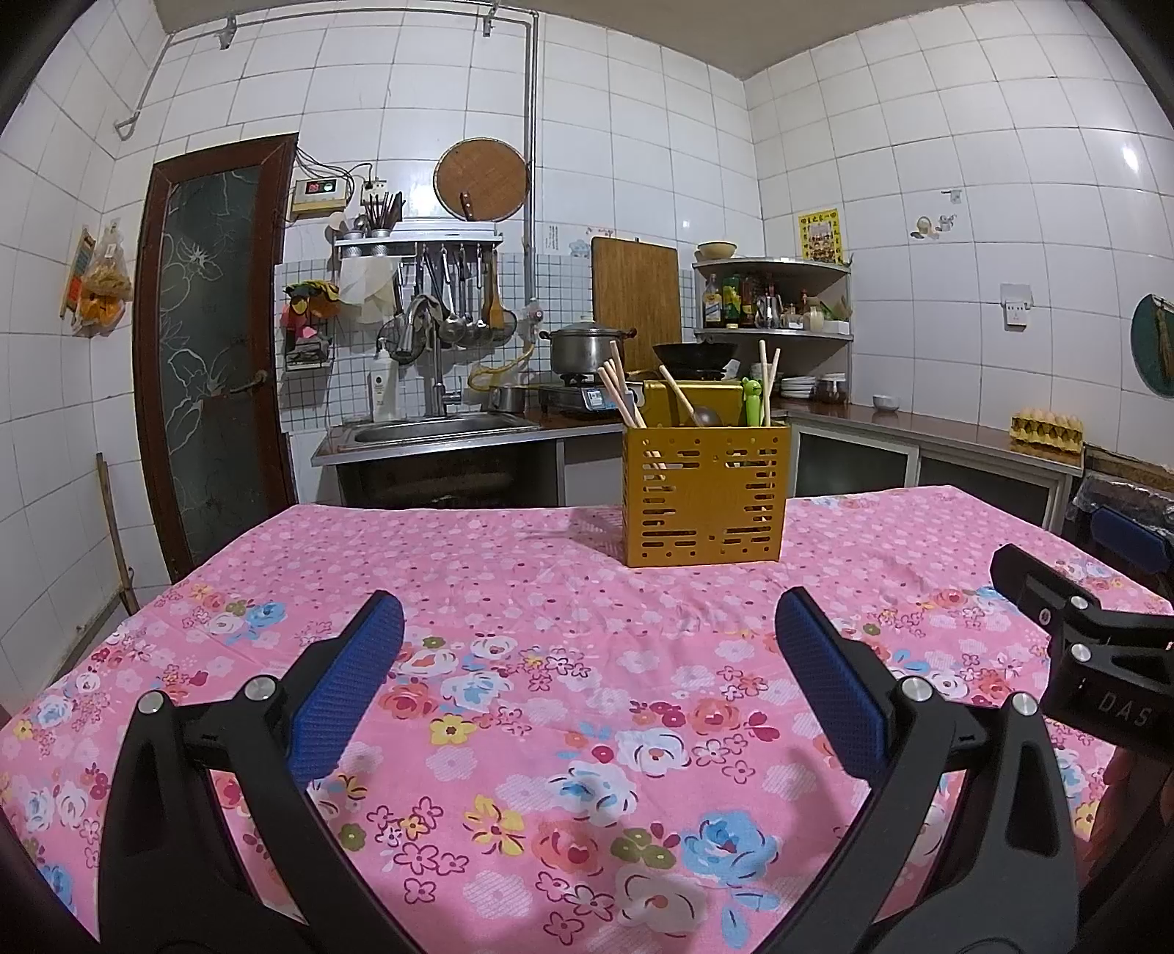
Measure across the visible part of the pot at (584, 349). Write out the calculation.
Physical size: about 28.2 cm
Opposite edges: (550, 356), (634, 336)
Size in the image = sqrt((634 - 550)^2 + (356 - 336)^2) = 86 px
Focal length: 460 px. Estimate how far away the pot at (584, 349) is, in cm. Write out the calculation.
Distance = focal length * physical size / size in the image = 460 * 28.2 / 86 = 150.8 cm
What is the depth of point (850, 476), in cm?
137.4
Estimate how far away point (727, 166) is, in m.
1.951
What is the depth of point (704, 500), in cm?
40.2
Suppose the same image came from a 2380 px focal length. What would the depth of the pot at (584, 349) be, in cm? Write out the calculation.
Distance = focal length * physical size / size in the image = 2380 * 28.2 / 86 = 780.4 cm
